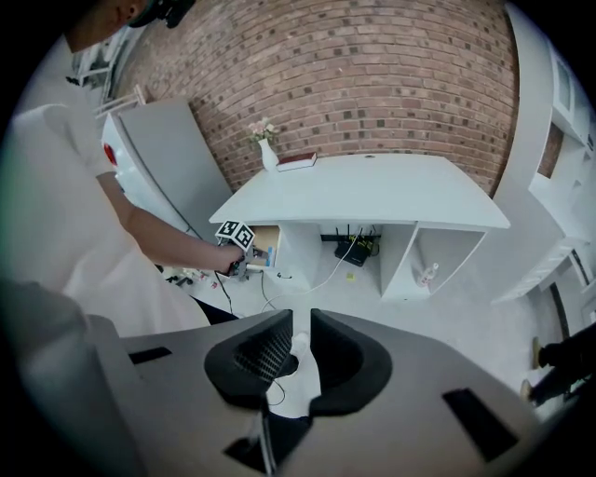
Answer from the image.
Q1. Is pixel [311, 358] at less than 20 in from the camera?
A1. No.

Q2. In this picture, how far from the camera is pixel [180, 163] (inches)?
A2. About 28.3 in.

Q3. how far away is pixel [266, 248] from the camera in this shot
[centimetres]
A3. About 76.5 cm.

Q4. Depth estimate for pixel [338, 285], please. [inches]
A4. About 40.8 in.

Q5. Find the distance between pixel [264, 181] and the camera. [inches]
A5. About 31.7 in.

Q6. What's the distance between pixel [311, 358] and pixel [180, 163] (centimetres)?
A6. About 155.3 cm.

